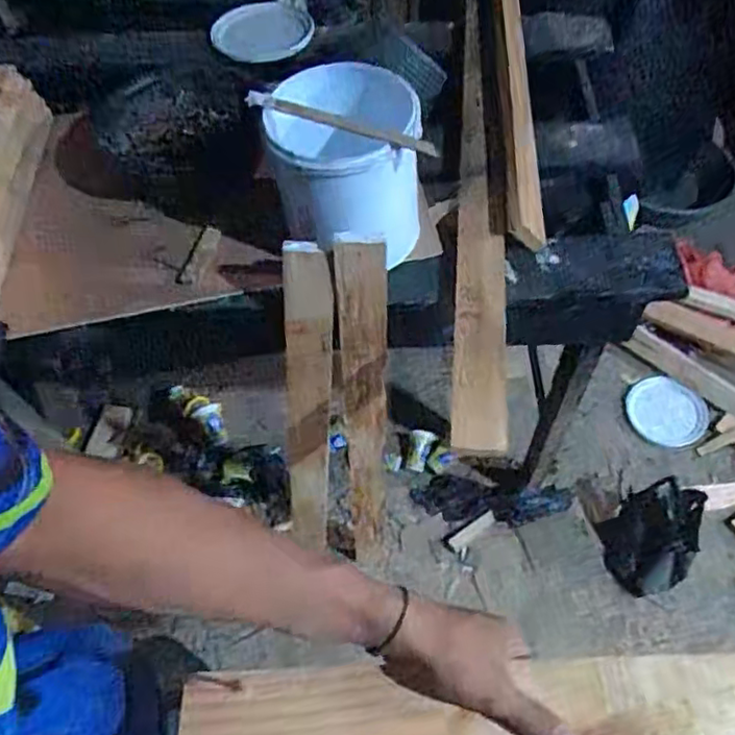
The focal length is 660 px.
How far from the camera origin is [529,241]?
2.807 ft

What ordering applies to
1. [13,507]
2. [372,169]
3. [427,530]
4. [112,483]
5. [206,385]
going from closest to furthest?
[13,507] → [112,483] → [372,169] → [206,385] → [427,530]

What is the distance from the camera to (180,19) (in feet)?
4.478

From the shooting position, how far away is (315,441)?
104.6 cm

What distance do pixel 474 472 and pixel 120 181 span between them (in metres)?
0.963

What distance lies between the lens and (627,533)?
4.313ft

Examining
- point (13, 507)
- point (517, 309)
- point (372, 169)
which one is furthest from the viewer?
point (517, 309)

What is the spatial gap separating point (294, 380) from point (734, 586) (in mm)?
1096

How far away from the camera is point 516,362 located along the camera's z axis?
1.707 meters

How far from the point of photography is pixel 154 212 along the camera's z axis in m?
1.013

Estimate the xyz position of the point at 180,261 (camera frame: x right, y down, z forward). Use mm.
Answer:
(-268, -154, 958)

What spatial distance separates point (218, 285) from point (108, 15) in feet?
3.180

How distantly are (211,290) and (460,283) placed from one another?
340mm

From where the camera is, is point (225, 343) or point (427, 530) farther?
point (427, 530)

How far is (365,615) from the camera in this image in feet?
1.379

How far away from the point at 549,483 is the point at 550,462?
0.157 m

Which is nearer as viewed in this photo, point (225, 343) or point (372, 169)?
point (372, 169)

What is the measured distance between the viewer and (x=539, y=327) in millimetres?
875

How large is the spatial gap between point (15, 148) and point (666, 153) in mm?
1569

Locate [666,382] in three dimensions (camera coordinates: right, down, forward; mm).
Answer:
(731, 35, 1568)

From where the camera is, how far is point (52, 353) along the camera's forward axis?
36.55 inches

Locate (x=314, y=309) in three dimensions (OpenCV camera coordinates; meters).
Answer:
(-0.065, -0.073, 0.820)

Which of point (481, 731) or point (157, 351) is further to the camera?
point (157, 351)
